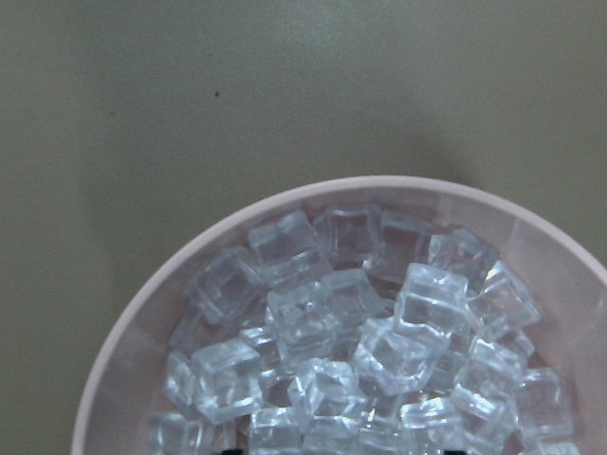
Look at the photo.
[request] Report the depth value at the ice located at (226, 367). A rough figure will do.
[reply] 7 inches
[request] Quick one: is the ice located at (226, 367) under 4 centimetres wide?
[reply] yes
